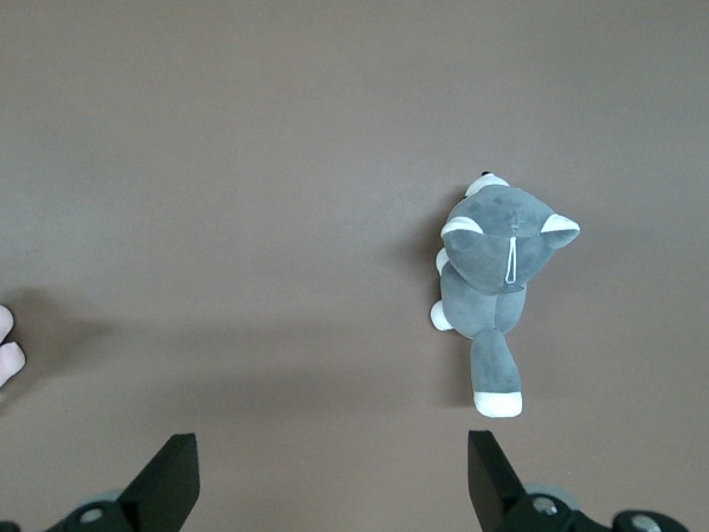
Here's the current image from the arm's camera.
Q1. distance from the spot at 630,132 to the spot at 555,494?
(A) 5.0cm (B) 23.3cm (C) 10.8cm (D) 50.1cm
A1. (D)

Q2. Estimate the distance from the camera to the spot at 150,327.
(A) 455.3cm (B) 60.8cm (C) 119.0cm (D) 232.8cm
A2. (B)

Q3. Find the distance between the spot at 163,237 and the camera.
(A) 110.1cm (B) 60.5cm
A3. (B)

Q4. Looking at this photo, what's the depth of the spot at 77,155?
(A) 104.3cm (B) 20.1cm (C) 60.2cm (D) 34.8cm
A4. (C)

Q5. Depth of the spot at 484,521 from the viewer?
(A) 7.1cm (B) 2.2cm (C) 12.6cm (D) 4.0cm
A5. (C)

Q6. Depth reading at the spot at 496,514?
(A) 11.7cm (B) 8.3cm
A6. (A)

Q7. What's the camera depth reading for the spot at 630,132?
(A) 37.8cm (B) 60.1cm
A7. (B)

